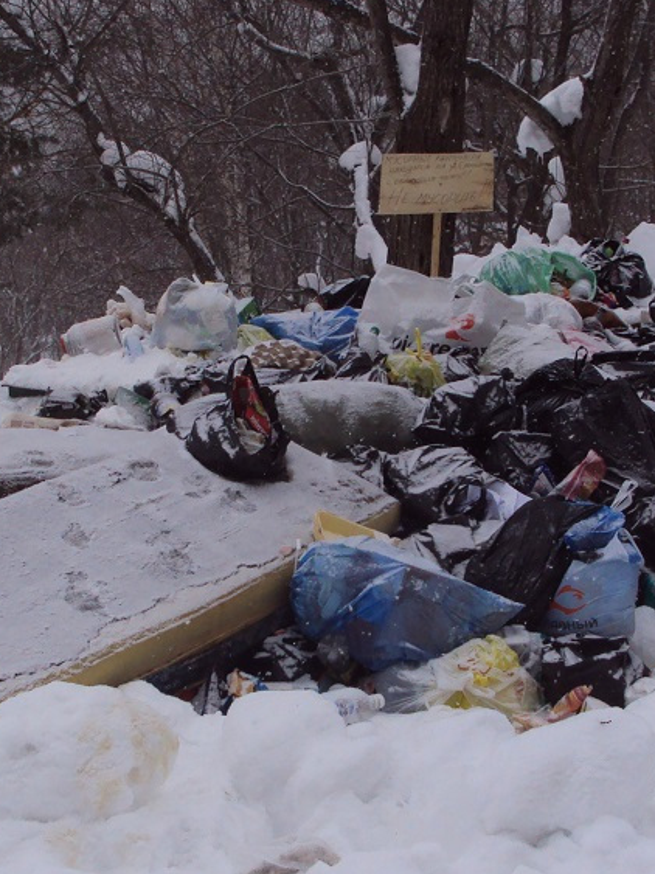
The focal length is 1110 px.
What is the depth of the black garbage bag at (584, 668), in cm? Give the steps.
Edge pixels: (536, 669), (631, 669)
Actual size: about 25.5 cm
Apparent size = 631 - 536 = 95 px
Distance = focal length * actual size / apparent size = 1110 * 25.5 / 95 = 297.9 cm
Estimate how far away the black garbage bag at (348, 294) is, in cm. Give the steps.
Edge pixels: (318, 297), (370, 283)
Actual size: about 33.9 cm
Apparent size = sqrt((370 - 318)^2 + (297 - 283)^2) = 54 px
Distance = focal length * actual size / apparent size = 1110 * 33.9 / 54 = 696.8 cm
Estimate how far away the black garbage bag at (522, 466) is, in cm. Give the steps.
Edge pixels: (483, 460), (554, 460)
Actual size: about 26.4 cm
Apparent size = 554 - 483 = 71 px
Distance = focal length * actual size / apparent size = 1110 * 26.4 / 71 = 412.7 cm
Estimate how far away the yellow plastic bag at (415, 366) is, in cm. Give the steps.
Edge pixels: (396, 352), (430, 395)
Actual size: about 24.5 cm
Apparent size = sqrt((430 - 396)^2 + (395 - 352)^2) = 55 px
Distance = focal length * actual size / apparent size = 1110 * 24.5 / 55 = 494.5 cm
